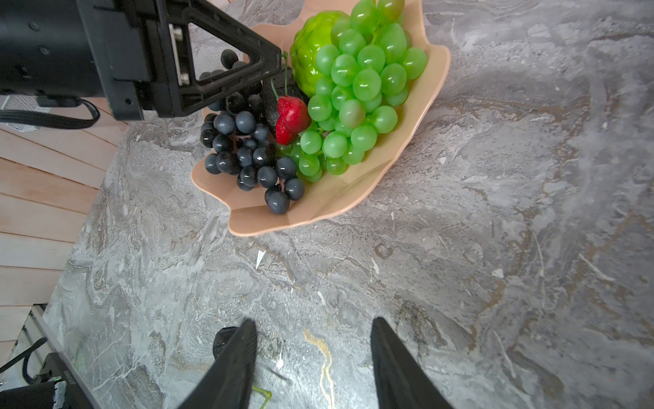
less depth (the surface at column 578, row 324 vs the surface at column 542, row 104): surface at column 578, row 324
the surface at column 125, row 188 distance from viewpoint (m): 0.475
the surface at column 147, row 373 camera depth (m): 0.279
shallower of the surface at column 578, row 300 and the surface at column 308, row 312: surface at column 578, row 300
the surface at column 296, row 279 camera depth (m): 0.220
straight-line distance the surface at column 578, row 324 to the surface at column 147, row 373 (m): 0.402
